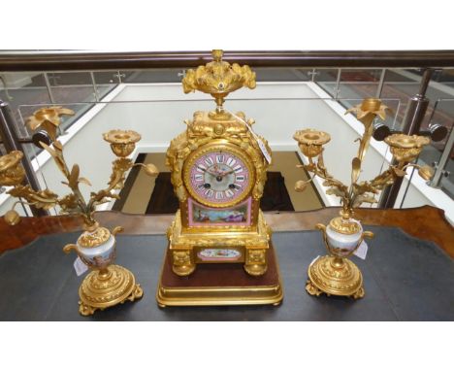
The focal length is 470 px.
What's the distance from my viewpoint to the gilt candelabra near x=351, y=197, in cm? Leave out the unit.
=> 75.0
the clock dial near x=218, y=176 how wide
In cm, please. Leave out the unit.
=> 10.2
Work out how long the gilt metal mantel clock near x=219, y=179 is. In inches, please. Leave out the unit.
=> 13.2
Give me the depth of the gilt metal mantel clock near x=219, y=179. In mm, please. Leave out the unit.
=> 736
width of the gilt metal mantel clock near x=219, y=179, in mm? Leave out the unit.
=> 148
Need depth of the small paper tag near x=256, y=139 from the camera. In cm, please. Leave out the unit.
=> 70.3
